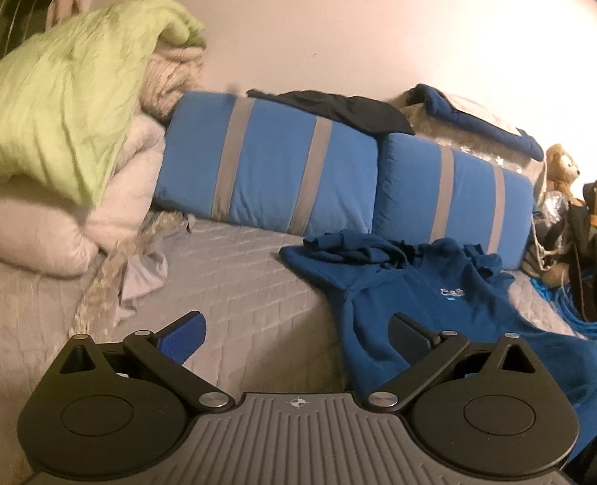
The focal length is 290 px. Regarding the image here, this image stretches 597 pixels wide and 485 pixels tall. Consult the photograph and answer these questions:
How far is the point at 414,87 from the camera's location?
2.947 ft

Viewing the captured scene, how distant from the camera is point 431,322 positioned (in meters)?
0.46

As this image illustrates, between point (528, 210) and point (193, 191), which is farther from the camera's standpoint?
point (528, 210)

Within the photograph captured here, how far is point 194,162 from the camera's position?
2.045ft

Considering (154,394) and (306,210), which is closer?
(154,394)

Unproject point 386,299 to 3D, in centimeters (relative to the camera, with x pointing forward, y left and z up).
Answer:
(49.2, -15.9, -10.2)

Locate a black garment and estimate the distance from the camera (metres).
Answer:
(338, 108), 0.714 metres

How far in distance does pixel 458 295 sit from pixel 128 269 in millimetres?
668

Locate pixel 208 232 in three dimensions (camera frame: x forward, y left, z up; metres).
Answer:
(0.659, 0.214, 0.024)

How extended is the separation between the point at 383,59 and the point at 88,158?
3.262 feet

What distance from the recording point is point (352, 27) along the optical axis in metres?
0.82

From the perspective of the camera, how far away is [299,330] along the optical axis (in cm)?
40.6

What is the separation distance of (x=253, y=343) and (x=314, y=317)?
116 millimetres

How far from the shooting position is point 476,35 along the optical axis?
76.6 cm

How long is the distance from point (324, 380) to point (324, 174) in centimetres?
49.4

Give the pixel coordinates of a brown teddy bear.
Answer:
[562, 174]

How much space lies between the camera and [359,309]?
1.390ft

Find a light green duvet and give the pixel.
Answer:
[66,92]

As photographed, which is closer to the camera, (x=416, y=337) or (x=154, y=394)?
(x=154, y=394)

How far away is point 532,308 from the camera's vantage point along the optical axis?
22.22 inches
